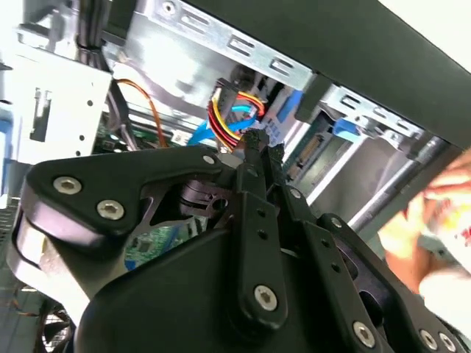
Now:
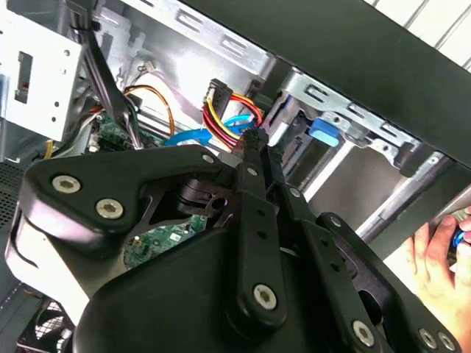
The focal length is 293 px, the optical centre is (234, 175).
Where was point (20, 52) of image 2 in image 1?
[36, 89]
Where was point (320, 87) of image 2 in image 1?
[354, 97]
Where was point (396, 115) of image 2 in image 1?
[414, 114]
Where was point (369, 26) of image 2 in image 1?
[402, 42]
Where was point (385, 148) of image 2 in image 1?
[393, 136]
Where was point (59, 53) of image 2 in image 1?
[84, 84]
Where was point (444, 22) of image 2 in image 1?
out of view
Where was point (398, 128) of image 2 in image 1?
[410, 122]
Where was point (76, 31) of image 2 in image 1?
[85, 51]
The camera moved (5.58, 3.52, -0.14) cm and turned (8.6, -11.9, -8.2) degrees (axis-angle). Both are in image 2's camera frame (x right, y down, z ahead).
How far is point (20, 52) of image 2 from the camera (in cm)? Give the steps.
Same point in image 1: (36, 89)
Lens distortion: small
Corrected for the turn = (36, 89) rotated by (-8.6, 11.9, 8.2) degrees = (129, 122)
Disparity in x = 129 - 20 = 109 px
Pixels from centre = 129 - 234 = -105 px
Depth = (focal length · move right - pixels from centre · move ahead) / disparity = (293 · 5.58 - (-105) · (-0.14)) / 109 = (1634.94 - 14.7) / 109 = 1620.24 / 109 = 14.9 cm
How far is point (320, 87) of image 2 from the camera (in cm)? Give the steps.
Same point in image 1: (354, 97)
Lens distortion: small
Corrected for the turn = (354, 97) rotated by (-8.6, 11.9, 8.2) degrees = (437, 160)
Disparity in x = 437 - 320 = 117 px
Pixels from centre = 437 - 234 = 203 px
Depth = (focal length · move right - pixels from centre · move ahead) / disparity = (293 · 5.58 - 203 · (-0.14)) / 117 = (1634.94 - (-28.42)) / 117 = 1663.36 / 117 = 14.2 cm
